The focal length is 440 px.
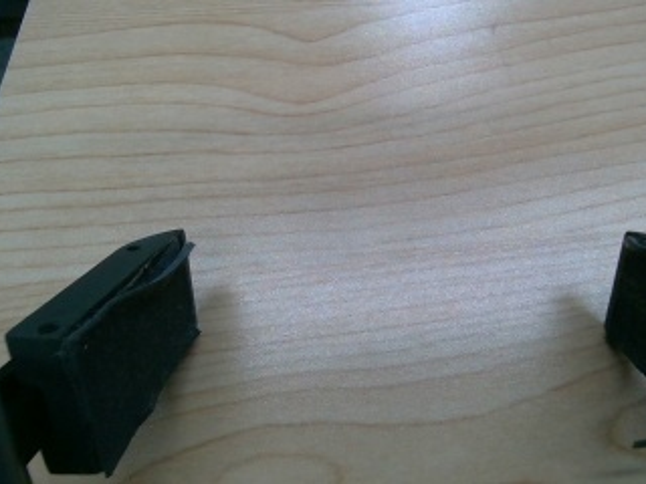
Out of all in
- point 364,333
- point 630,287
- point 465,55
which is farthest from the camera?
point 465,55

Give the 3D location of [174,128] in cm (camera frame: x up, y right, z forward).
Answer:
(3.2, -4.2, 12.7)

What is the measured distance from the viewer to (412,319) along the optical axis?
9.8 cm

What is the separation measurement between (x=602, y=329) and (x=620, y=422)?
0.019 meters

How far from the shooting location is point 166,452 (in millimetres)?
91

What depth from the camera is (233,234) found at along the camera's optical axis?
0.364ft

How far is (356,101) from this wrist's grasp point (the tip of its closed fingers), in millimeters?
46

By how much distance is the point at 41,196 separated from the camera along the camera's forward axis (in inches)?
4.74

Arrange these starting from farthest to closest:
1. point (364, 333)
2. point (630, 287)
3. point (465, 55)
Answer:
point (465, 55), point (364, 333), point (630, 287)

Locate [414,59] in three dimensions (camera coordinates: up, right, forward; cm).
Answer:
(5.6, 2.8, 13.2)

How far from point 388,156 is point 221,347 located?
64 millimetres

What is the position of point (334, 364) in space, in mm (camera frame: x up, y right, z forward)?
(-27, 3, 96)

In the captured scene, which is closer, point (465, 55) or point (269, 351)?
point (269, 351)

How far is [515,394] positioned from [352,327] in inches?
1.48

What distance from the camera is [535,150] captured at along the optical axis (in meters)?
0.115

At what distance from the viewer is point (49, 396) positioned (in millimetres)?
61

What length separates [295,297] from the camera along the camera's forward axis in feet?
0.338

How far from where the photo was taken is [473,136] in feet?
0.388

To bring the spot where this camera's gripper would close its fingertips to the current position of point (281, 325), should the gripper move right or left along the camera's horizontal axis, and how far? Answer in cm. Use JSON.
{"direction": "left", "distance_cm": 2.7}

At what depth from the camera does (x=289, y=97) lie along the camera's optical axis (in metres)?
0.129

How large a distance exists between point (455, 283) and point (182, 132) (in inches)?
3.35

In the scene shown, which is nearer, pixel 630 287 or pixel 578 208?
pixel 630 287

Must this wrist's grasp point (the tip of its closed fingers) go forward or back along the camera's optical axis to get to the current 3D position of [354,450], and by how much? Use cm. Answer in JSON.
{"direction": "back", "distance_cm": 2.2}

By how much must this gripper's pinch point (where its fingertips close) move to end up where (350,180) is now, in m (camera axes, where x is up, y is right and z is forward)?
(0.018, -0.011, 0.005)

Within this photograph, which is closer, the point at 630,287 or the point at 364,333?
the point at 630,287

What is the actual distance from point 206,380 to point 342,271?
3.8 cm

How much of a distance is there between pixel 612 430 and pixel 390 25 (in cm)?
12.6
